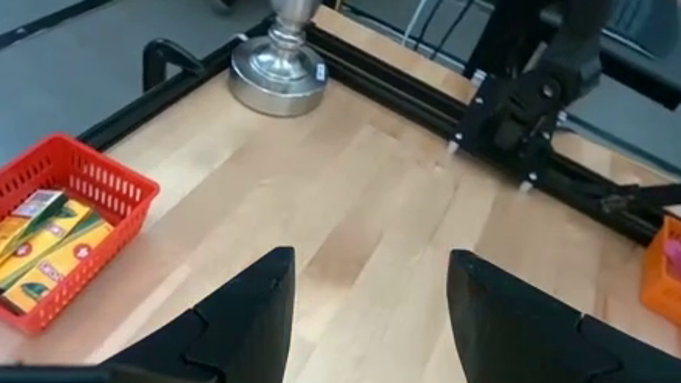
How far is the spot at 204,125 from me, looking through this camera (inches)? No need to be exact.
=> 23 inches
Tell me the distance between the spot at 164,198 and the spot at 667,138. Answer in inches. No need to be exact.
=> 118 inches
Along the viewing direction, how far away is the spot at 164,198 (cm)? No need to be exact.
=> 50 centimetres
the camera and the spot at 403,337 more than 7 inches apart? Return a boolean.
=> True
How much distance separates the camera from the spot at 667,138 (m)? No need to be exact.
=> 2.74 metres
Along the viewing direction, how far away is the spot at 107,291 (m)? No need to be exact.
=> 0.41 metres
